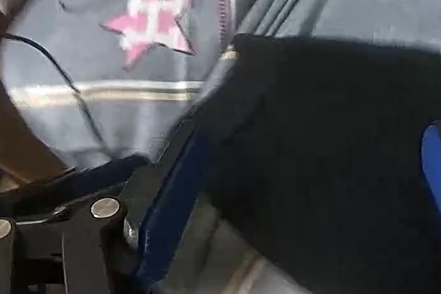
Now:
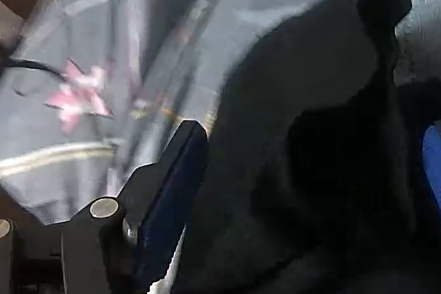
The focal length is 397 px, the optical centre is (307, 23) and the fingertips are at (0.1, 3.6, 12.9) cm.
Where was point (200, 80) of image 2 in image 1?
[325, 26]
